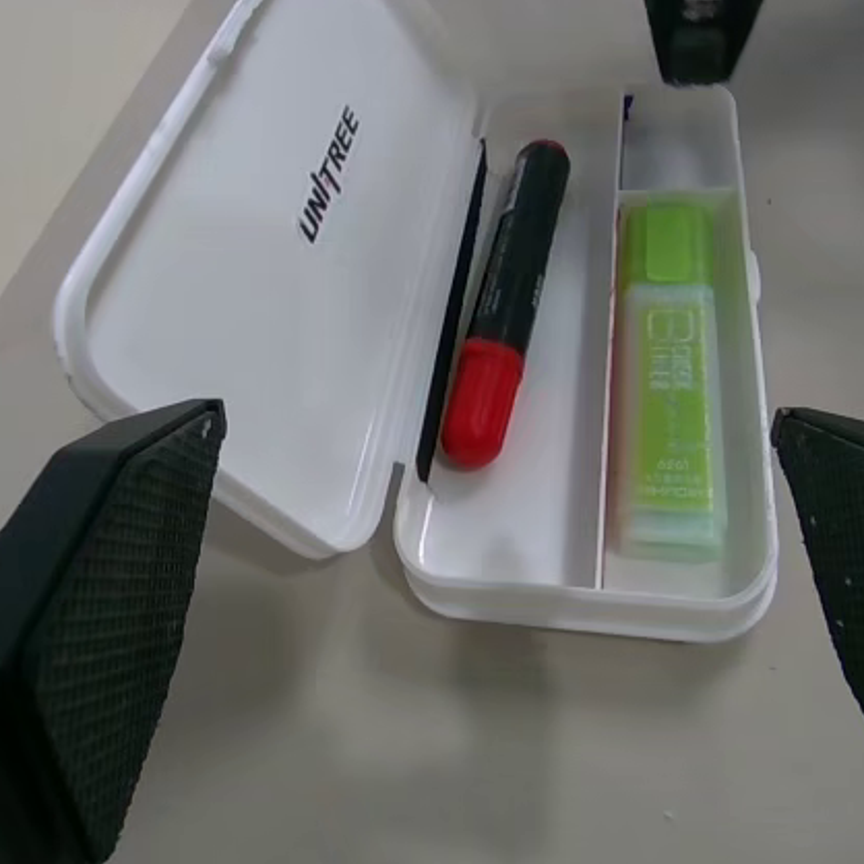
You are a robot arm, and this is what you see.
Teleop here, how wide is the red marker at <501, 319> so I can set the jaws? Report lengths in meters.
0.017 meters
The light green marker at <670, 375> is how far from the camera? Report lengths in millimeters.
215 millimeters
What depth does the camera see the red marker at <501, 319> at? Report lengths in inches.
8.9 inches
